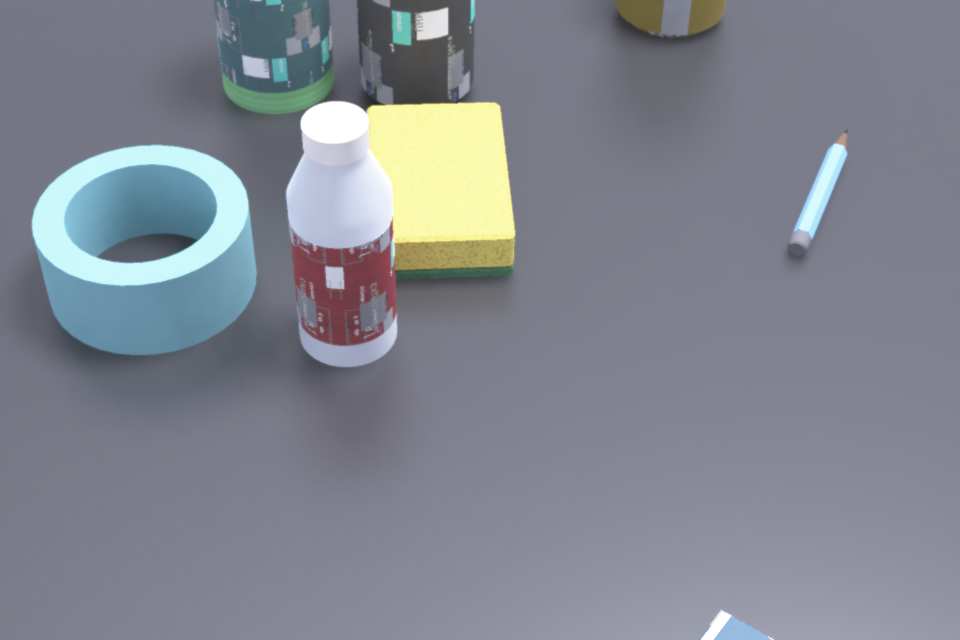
The estimated distance from the pencil near x=818, y=197 to the bottle near x=342, y=240 is 28.7 centimeters.
The z-distance from the camera to the point at x=618, y=393 is 76.8 centimeters.
A straight line from the point at x=346, y=341 to the sponge near x=446, y=188 would be 11.4 centimeters long.
From where the picture was taken, the sponge near x=446, y=188 is about 83.2 centimeters away.
In the depth comparison of the bottle near x=342, y=240 and the pencil near x=818, y=197, the closer one is the bottle.
The distance between the camera and the point at x=239, y=239 comes out to 77.8 centimeters.
